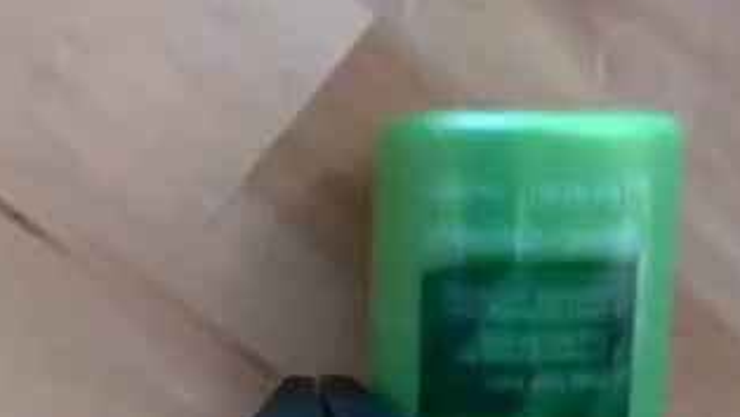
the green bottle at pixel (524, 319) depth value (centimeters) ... 9.6
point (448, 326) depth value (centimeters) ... 9.6
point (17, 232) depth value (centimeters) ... 11.0
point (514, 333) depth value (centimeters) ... 9.6
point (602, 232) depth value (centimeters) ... 9.7
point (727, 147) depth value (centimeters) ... 12.4
